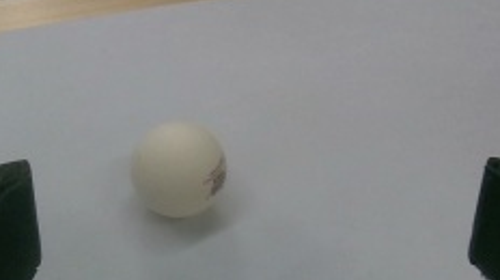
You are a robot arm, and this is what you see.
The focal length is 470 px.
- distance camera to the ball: 0.179m.
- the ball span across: 0.036m.
